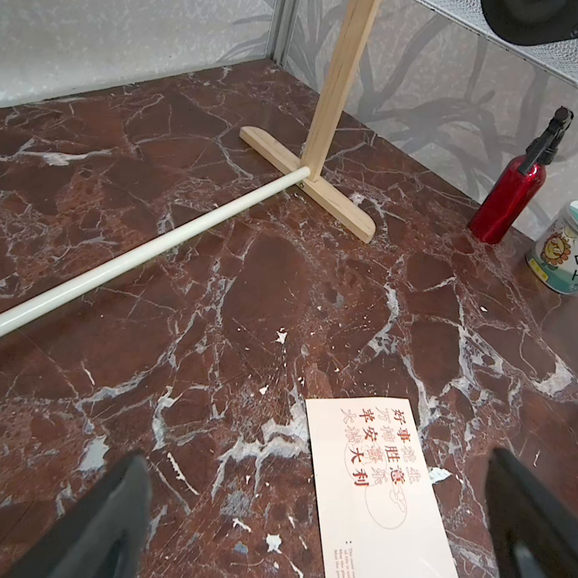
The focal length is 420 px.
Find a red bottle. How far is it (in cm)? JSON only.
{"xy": [521, 180], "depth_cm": 52.0}
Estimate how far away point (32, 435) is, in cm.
26.5
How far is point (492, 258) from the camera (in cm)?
55.2
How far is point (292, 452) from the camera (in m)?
0.306
